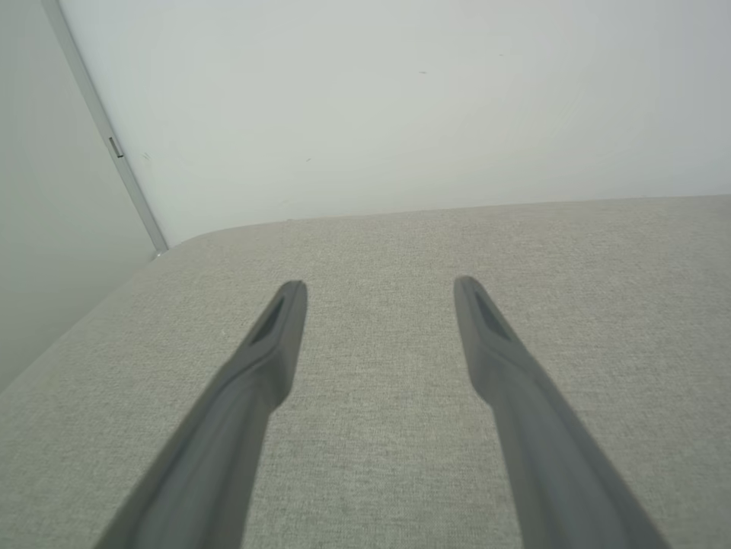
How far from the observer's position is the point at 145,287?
440 mm

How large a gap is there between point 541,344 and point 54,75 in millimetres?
777

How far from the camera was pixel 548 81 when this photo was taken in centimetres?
53.4

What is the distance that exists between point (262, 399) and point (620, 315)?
0.901 ft

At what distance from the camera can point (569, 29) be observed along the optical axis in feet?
1.62

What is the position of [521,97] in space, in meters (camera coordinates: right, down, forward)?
(0.244, -0.278, 0.553)

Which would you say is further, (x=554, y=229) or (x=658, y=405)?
(x=554, y=229)

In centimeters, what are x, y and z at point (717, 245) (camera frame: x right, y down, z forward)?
(32.9, -2.7, 31.1)

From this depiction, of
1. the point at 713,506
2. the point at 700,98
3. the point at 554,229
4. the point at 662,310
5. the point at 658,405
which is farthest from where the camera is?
the point at 700,98

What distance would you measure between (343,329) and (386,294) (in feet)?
0.17

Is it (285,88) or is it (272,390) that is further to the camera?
(285,88)

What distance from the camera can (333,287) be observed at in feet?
1.15

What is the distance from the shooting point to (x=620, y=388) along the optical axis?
8.39 inches

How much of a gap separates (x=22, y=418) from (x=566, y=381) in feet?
1.28

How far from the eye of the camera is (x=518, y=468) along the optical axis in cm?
6.4

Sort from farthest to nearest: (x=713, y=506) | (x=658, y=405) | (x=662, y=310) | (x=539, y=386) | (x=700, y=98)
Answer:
(x=700, y=98)
(x=662, y=310)
(x=658, y=405)
(x=713, y=506)
(x=539, y=386)

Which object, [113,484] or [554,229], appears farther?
[554,229]

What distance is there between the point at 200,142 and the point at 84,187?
199mm

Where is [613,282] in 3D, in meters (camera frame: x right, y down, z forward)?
(0.205, 0.007, 0.290)

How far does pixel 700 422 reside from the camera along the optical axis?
0.613 ft

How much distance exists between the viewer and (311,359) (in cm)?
27.7

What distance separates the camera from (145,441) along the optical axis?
0.25 m

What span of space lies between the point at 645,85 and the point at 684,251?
0.36 m
